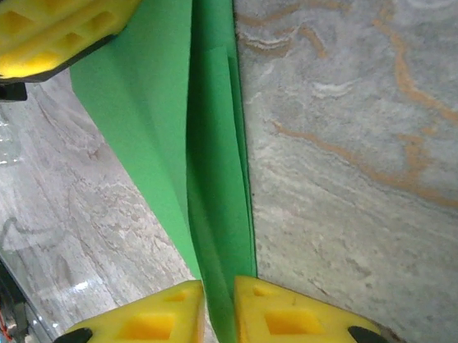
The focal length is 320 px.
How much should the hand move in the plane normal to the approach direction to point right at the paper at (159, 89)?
Left 1.9 cm, then up 5.3 cm
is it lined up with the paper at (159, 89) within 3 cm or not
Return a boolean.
False
